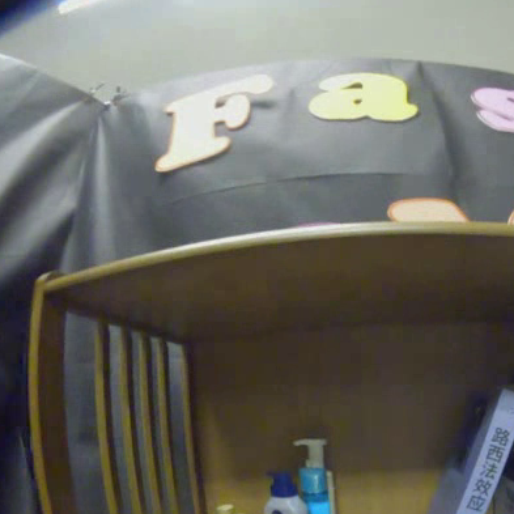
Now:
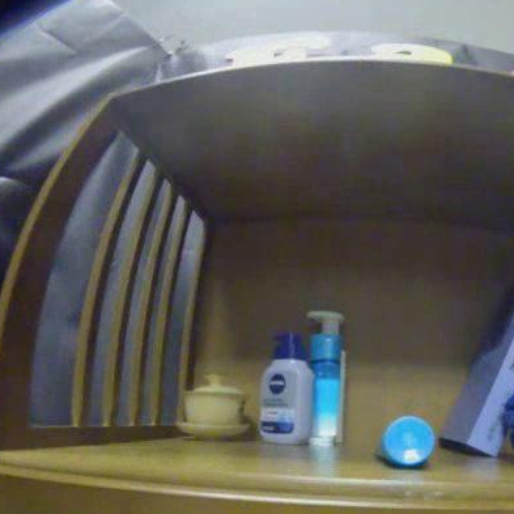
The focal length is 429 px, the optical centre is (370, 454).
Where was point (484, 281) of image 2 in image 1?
[453, 381]
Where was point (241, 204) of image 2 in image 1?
[213, 332]
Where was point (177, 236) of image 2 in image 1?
[161, 380]
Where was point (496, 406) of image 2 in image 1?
out of view
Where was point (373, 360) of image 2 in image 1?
[356, 472]
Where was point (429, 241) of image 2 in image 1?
[397, 344]
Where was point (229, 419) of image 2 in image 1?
out of view
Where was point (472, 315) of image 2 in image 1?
[443, 417]
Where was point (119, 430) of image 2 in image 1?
out of view
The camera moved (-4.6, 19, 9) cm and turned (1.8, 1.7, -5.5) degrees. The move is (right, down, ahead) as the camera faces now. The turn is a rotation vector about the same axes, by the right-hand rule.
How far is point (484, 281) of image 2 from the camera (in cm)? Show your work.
Same point in image 1: (453, 381)
Lens distortion: too large to triangulate
Depth by eye ≈ 56.0 cm
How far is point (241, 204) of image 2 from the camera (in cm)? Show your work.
Same point in image 1: (213, 332)
Lens distortion: too large to triangulate
Depth by eye ≈ 47.7 cm
